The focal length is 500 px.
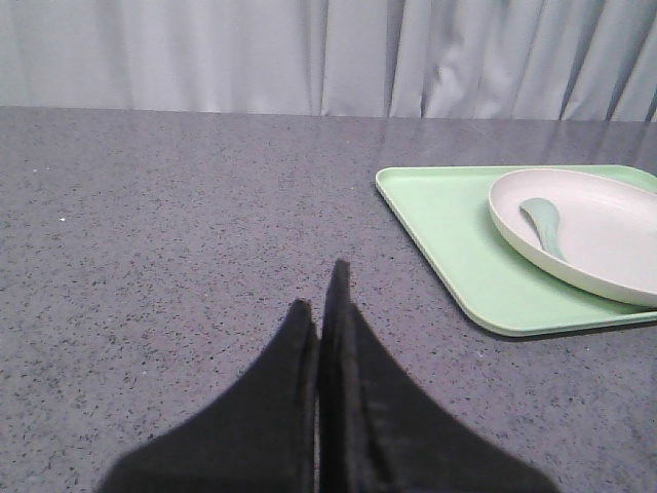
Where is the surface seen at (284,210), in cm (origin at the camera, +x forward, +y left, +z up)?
(50.1, 4.4, 1.4)

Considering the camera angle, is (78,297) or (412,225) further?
(412,225)

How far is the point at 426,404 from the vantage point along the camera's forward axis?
0.252 feet

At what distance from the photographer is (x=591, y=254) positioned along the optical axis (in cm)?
49.0

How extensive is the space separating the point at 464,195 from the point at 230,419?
534mm

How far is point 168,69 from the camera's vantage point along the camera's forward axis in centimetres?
67.1

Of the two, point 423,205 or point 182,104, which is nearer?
point 423,205

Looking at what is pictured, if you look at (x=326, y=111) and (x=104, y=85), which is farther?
(x=326, y=111)

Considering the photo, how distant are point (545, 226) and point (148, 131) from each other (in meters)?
0.473

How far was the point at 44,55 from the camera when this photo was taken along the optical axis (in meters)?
0.624

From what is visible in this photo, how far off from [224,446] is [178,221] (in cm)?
42.1

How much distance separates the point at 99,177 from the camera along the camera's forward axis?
516mm

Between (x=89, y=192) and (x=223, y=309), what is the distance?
0.216 meters

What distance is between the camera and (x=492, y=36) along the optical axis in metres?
0.758

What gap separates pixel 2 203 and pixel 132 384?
0.844 feet

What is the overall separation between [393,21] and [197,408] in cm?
59.6

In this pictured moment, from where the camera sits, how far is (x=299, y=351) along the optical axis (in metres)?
0.094

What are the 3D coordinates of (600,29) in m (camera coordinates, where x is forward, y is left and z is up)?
(0.795, -0.424, 0.304)

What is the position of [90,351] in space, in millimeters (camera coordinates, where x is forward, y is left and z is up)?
(321, 151, -81)

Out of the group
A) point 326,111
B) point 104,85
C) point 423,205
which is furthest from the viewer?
point 326,111

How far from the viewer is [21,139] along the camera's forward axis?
1.869 ft

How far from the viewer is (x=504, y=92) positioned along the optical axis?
0.807m

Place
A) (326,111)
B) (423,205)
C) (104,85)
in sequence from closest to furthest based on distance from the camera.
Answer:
(423,205) → (104,85) → (326,111)
